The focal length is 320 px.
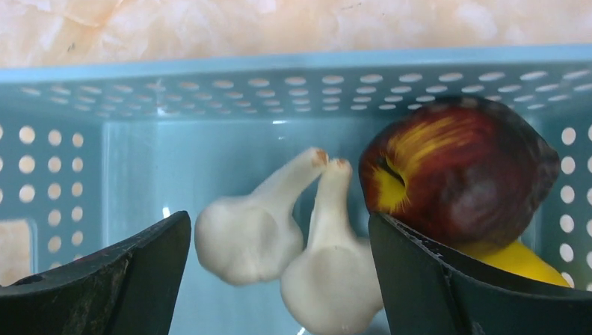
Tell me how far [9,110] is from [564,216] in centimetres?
27.6

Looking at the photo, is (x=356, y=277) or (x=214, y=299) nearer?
(x=356, y=277)

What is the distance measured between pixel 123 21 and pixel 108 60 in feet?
0.09

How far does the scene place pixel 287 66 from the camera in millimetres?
116

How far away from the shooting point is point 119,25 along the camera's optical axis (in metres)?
0.21

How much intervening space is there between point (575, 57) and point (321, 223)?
0.12 m

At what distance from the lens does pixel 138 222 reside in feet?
0.68

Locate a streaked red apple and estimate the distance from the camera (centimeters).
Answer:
(456, 171), 12.3 centimeters

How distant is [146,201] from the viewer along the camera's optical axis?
0.21 meters

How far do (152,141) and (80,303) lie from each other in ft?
0.51

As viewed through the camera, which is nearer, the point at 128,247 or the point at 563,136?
the point at 128,247

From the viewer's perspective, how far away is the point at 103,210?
20.8 centimetres

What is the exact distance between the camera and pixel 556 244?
0.556 feet

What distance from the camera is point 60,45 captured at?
21.5cm

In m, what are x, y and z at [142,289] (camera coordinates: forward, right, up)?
(0.095, -0.046, -0.037)

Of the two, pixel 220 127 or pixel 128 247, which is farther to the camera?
pixel 220 127

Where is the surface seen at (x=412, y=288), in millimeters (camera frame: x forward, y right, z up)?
(99, 36, -37)

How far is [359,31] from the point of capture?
0.20m
